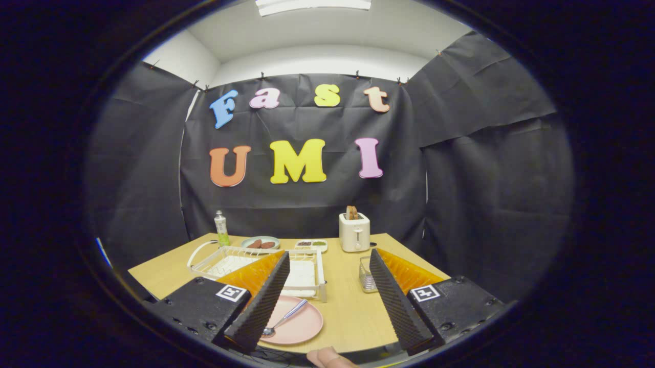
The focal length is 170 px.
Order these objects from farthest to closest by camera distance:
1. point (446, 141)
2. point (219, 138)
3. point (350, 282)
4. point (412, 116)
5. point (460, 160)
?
point (412, 116), point (219, 138), point (446, 141), point (460, 160), point (350, 282)

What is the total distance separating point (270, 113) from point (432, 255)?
1.523 meters

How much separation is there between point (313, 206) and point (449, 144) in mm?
912

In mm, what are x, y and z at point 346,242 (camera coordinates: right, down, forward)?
(59, 258, 664)

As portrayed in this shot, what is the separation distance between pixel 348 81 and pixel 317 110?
41.5 centimetres

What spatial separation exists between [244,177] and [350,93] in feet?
3.203

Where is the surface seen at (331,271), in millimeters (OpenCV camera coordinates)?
(-1, 319, 488)

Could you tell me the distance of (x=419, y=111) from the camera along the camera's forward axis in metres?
0.939

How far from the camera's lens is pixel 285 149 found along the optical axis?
0.949m

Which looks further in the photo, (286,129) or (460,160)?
(286,129)

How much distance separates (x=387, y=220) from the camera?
0.987 m

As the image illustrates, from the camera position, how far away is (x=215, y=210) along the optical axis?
87.5cm

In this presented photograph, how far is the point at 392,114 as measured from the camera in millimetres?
1005

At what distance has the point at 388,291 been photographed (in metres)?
0.083

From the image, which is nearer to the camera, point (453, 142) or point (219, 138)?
point (453, 142)

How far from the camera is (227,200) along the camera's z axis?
0.895m

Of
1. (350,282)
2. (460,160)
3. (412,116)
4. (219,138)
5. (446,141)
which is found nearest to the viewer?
(350,282)

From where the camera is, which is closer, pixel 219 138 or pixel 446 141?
pixel 446 141

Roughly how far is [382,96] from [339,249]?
121.2cm

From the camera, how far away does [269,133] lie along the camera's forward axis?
93.3 cm

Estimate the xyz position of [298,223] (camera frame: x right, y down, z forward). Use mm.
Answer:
(-198, 233, 944)

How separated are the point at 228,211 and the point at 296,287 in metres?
0.833

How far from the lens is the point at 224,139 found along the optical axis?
887 mm
